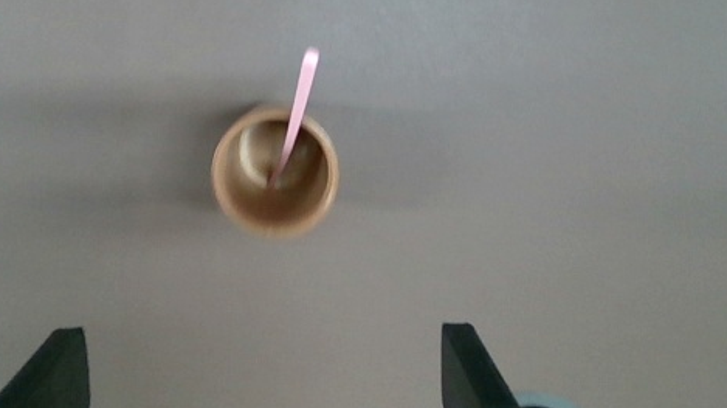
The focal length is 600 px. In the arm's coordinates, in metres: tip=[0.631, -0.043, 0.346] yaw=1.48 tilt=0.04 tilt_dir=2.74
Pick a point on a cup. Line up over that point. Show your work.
Cup: at (285, 208)
Where the gripper would land: (282, 163)
Error right in the picture ≈ 0.002 m
Error up in the picture ≈ -0.030 m
Picture right, in the arm's axes = (cos(yaw), sin(yaw)) = (cos(1.48), sin(1.48)) = (0.091, 0.996)
Picture up, in the arm's axes = (-sin(yaw), cos(yaw)) = (-0.996, 0.091)
Move = error right × picture right + error up × picture up = 0.002 × (0.091, 0.996) + (-0.030) × (-0.996, 0.091) = (0.030, -0.001) m
New position = tip + move = (0.631, -0.043) + (0.030, -0.001) = (0.661, -0.044) m
Distance to move = √(0.030² + (-0.001)²) = 0.030 m
Lined up already (within 0.02 m)? 0.030 ≥ 0.02, so no
